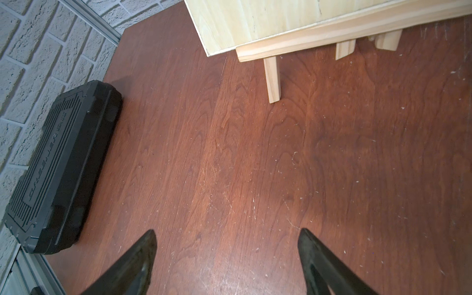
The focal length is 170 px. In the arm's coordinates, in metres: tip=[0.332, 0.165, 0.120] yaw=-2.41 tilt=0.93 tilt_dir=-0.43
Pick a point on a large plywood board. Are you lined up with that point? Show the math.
Large plywood board: at (231, 22)
Going straight down, the gripper lands at: (275, 226)
Gap right in the image ≈ -0.002 m
Gap up in the image ≈ 0.173 m
Image right, in the arm's axes = (cos(yaw), sin(yaw)) = (cos(-2.41), sin(-2.41)) = (-0.744, -0.668)
Image up, in the arm's axes = (-sin(yaw), cos(yaw)) = (0.668, -0.744)
Move = gap right * image right + gap up * image up = -0.002 * (-0.744, -0.668) + 0.173 * (0.668, -0.744) = (0.117, -0.127) m
New position = tip + move = (0.332, 0.165) + (0.117, -0.127) = (0.449, 0.038) m
Length of the move = sqrt(0.117^2 + (-0.127)^2) = 0.173 m
Lined up (within 0.02 m)? 0.173 >= 0.02, so no
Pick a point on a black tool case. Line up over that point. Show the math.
Black tool case: at (46, 211)
Going straight down, the gripper lands at: (275, 226)
Gap right in the image ≈ -0.432 m
Gap up in the image ≈ 0.009 m
Image right, in the arm's axes = (cos(yaw), sin(yaw)) = (cos(-2.41), sin(-2.41)) = (-0.744, -0.668)
Image up, in the arm's axes = (-sin(yaw), cos(yaw)) = (0.668, -0.744)
Move = gap right * image right + gap up * image up = -0.432 * (-0.744, -0.668) + 0.009 * (0.668, -0.744) = (0.327, 0.282) m
New position = tip + move = (0.332, 0.165) + (0.327, 0.282) = (0.659, 0.447) m
Length of the move = sqrt(0.327^2 + 0.282^2) = 0.432 m
Lined up before moving (within 0.02 m)? 0.432 >= 0.02, so no
